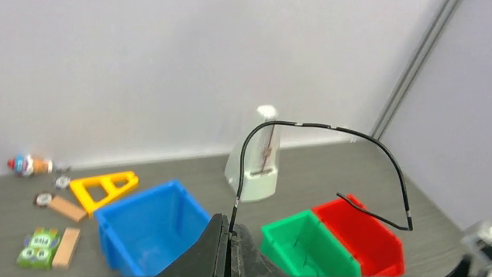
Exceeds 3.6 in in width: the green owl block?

nope

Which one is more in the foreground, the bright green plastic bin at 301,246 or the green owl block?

It looks like the green owl block is nearer.

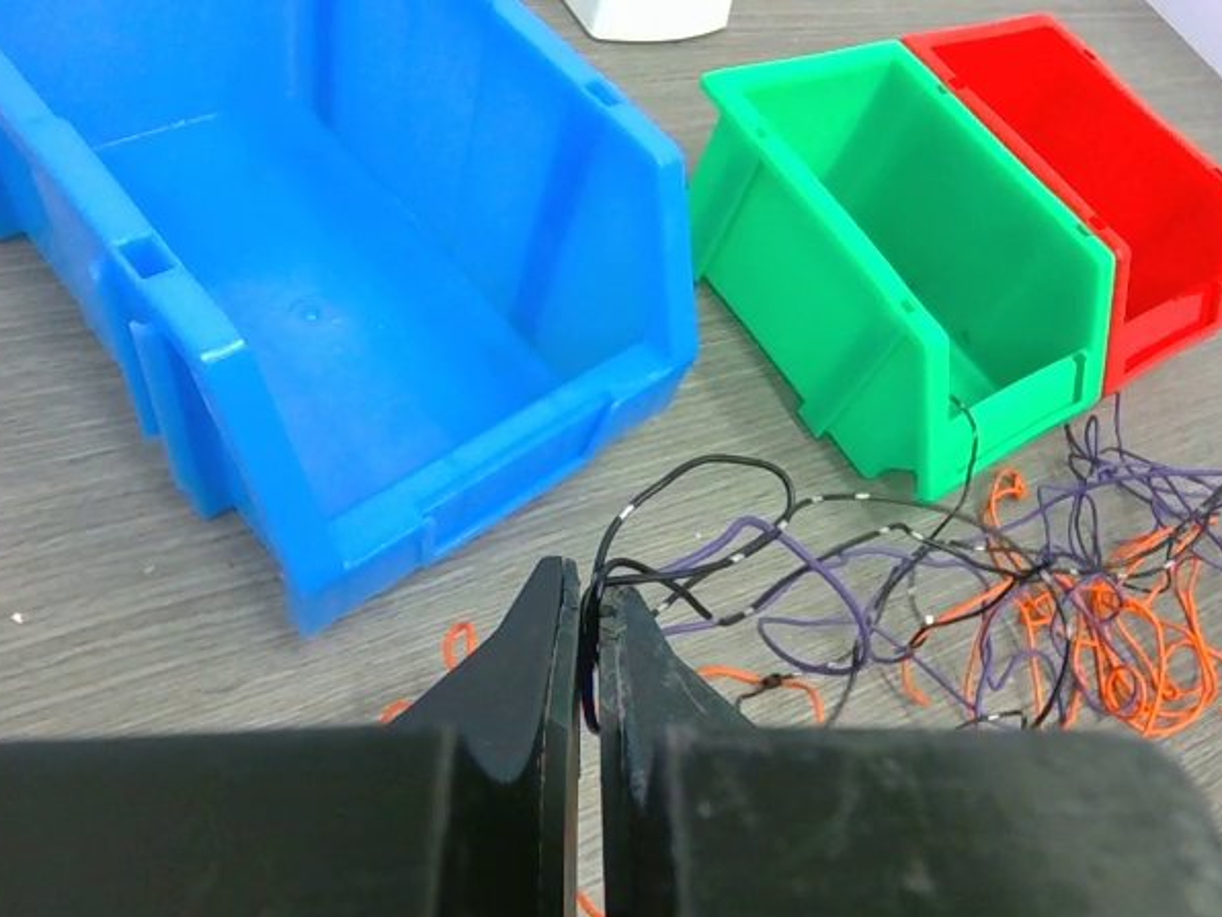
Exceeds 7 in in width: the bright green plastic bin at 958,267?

nope

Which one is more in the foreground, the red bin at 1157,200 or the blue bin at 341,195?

It looks like the blue bin is nearer.

